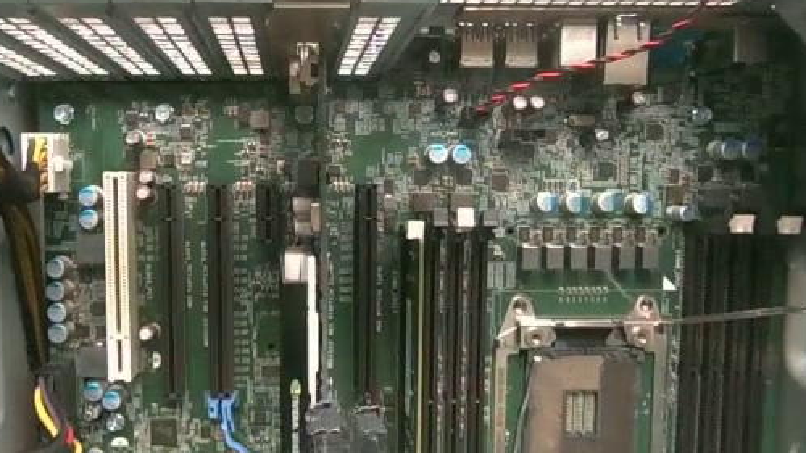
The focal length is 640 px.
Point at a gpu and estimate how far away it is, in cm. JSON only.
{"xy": [297, 299], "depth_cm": 19.9}
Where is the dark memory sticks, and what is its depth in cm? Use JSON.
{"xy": [448, 334], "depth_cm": 27.1}
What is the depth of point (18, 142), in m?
0.26
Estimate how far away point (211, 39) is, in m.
0.20
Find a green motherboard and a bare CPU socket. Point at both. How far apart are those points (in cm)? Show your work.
Green motherboard: at (200, 123), depth ≈ 26.6 cm
Bare CPU socket: at (576, 407), depth ≈ 27.6 cm
Offset in the image plane ≈ 20.3 cm
Depth offset = 27.6 - 26.6 = 1.0 cm
Total distance = sqrt(offset in the image plane^2 + depth offset^2) = sqrt(20.3^2 + 1.0^2) = 20.3 cm
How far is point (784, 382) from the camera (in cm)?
27.8
